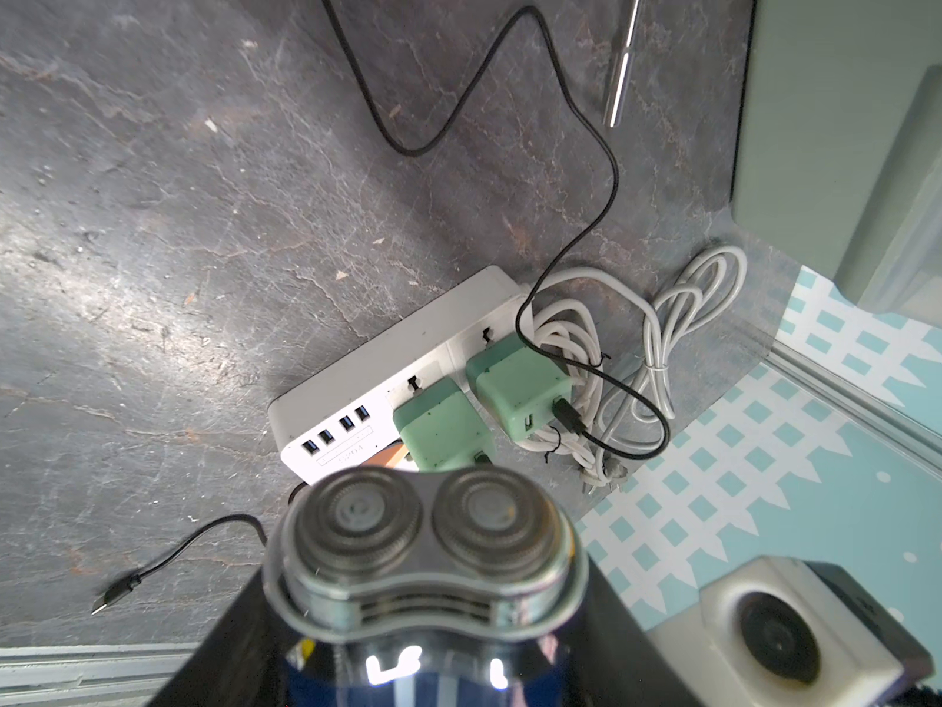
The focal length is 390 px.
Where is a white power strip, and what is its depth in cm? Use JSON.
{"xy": [331, 420], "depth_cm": 20.3}
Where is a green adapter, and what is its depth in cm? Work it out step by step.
Location: (516, 379)
Endpoints: (489, 346), (551, 421)
Span in pixels = sqrt((551 - 489)^2 + (421 - 346)^2) = 97 px
True span ≈ 5.1 cm
Distance from the camera = focal length * true span / span in pixels = 390 * 5.1 / 97 = 20.5 cm
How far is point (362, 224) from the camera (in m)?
0.184
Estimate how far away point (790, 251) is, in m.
0.297
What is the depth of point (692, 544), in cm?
64.0
